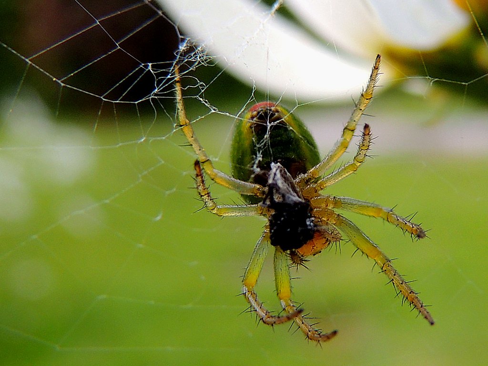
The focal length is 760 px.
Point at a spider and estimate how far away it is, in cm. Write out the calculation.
Pixel: (296, 199)
Edges: (177, 66), (431, 324)
Size in pixels = sqrt((431 - 177)**2 + (324 - 66)**2) = 362 px
Real size ~ 1.8 cm
Distance from the camera = focal length * real size / size in pixels = 760 * 1.8 / 362 = 3.8 cm
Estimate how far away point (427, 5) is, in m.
0.035
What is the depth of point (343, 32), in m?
0.041
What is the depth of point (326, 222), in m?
0.040
